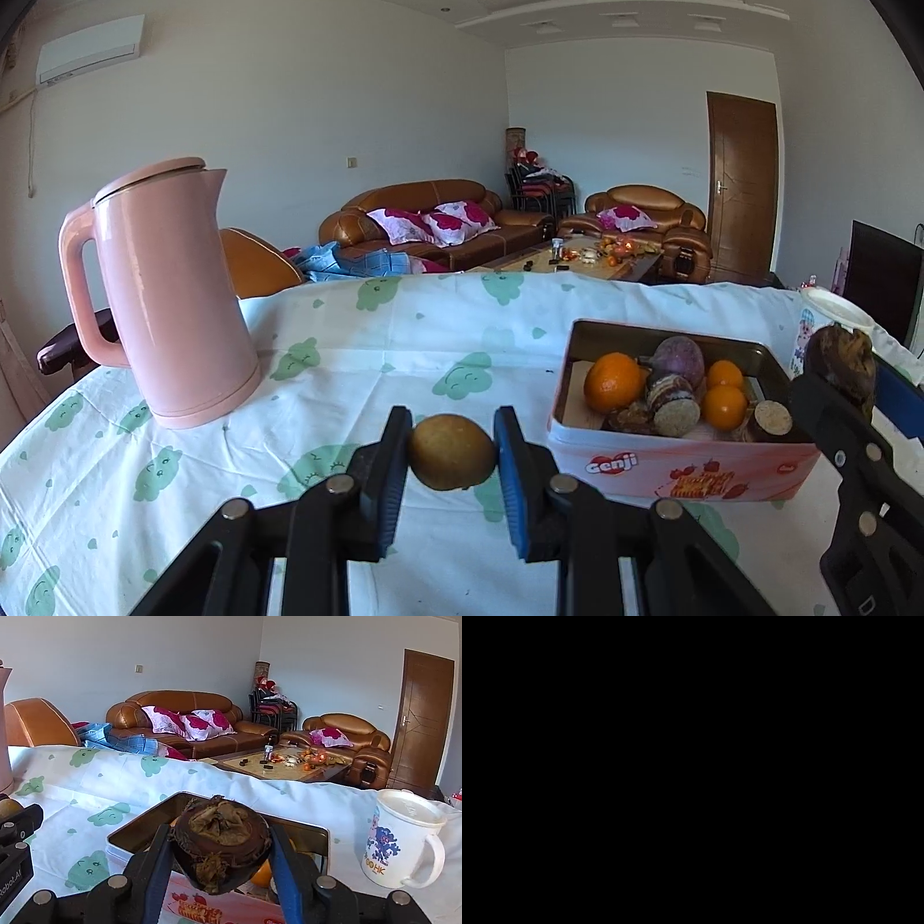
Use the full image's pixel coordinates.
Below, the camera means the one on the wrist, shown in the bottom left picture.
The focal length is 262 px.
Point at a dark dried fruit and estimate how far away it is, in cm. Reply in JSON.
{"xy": [222, 847], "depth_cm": 9.9}
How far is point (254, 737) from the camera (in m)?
3.317
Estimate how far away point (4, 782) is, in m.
0.332
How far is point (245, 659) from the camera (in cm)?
426.4
